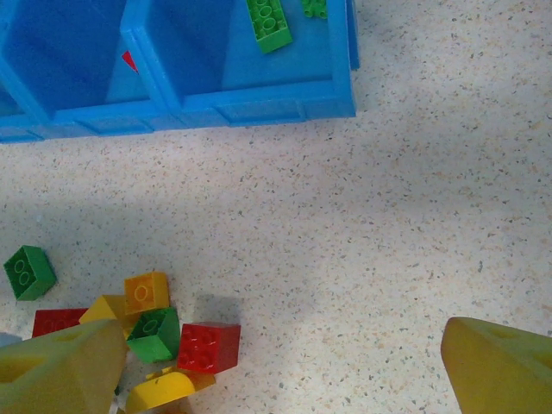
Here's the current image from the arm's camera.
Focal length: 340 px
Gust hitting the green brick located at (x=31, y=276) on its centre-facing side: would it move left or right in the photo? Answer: left
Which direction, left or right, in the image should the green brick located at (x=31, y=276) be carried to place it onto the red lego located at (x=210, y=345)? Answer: right
